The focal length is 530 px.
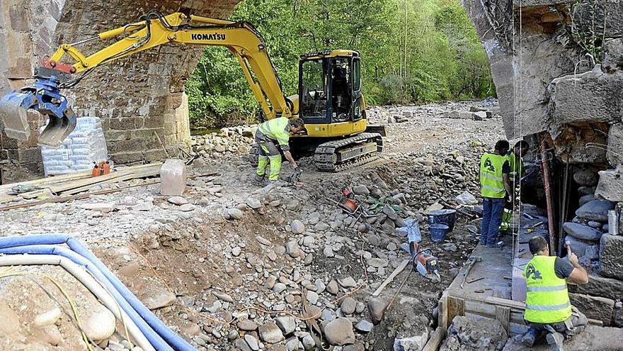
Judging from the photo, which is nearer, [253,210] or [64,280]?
[64,280]

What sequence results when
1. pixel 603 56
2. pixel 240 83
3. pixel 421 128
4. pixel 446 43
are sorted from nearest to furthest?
pixel 603 56, pixel 421 128, pixel 240 83, pixel 446 43

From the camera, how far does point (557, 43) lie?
4785mm

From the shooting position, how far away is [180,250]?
6.12 m

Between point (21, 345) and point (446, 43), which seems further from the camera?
point (446, 43)

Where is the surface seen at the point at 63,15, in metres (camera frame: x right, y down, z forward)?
(-4.22, -2.71, 8.98)

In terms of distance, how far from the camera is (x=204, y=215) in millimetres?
6789

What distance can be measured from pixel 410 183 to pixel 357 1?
15348 mm

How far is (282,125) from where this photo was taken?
8.19 meters

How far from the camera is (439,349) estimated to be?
4.83 m

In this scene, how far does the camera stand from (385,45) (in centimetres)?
2508

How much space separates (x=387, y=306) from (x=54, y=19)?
7.29 meters

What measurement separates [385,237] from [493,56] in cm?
321

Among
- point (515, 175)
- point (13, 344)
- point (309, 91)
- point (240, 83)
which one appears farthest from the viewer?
point (240, 83)

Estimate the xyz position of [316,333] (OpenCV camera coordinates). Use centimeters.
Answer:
(6, 170, 567)

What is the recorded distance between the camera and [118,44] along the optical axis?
7520 millimetres

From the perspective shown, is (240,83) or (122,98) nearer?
(122,98)

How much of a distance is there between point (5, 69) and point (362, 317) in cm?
730

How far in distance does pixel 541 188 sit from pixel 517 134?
2.31m

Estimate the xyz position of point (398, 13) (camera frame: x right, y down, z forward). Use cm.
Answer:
(438, -815, 2664)

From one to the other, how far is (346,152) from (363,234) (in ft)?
8.05

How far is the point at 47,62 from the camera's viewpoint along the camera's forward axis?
651 cm

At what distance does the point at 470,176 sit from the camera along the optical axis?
1065cm
